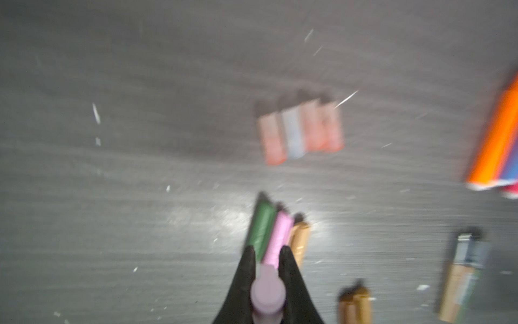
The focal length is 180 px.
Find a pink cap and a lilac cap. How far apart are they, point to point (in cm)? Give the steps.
Pink cap: pixel (279, 238), depth ≈ 15.8 cm
Lilac cap: pixel (268, 289), depth ≈ 6.4 cm
Gap in the image plane ≈ 2.6 cm
Depth gap = 15.8 − 6.4 = 9.4 cm
Distance = √(gap in the image plane² + depth gap²) = √(2.6² + 9.4²) = 9.8 cm
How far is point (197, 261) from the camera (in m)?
0.161
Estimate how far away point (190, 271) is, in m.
0.162
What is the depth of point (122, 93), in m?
0.126
